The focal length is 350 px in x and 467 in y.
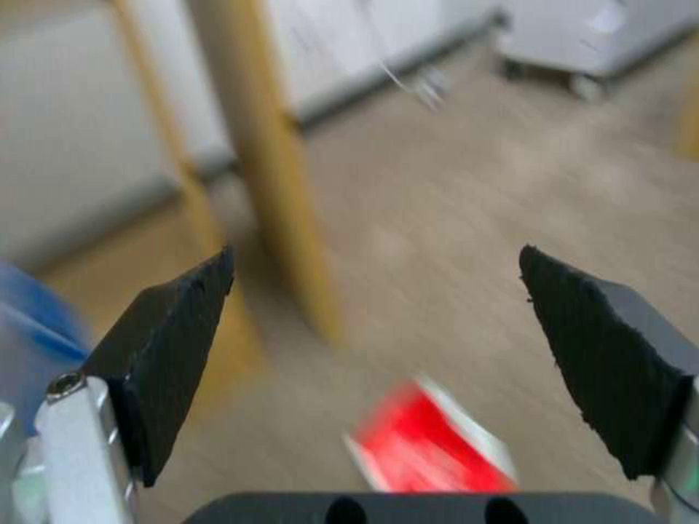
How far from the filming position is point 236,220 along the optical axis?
79.7 cm

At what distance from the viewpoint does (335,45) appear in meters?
1.097

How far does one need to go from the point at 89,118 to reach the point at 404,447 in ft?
3.063

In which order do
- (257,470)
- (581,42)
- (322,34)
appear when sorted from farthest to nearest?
(322,34) → (581,42) → (257,470)

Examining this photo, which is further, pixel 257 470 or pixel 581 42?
pixel 581 42

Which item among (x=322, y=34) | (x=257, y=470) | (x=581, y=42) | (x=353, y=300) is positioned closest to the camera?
(x=257, y=470)

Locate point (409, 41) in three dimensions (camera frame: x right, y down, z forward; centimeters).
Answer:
(20.1, -55.8, 122.3)

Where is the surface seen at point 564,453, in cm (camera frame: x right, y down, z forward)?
(21.5, 15.1, 35.2)

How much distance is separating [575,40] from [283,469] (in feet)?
3.006

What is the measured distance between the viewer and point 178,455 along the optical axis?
440 mm

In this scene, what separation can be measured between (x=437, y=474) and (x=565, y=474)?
12.7 cm

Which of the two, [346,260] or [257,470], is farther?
[346,260]

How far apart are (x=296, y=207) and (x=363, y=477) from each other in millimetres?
240

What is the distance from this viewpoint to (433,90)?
41.46 inches

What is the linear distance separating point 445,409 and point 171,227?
53.3 centimetres

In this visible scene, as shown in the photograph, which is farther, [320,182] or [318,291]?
[320,182]

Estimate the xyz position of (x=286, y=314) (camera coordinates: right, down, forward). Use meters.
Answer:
(-0.104, 0.070, 0.564)

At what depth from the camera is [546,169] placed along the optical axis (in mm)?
674

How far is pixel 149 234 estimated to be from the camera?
0.639 m

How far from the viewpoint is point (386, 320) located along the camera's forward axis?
0.514m

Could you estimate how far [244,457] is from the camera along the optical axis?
16.55 inches

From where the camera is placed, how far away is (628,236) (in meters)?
0.520

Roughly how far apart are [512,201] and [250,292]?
48.3 centimetres
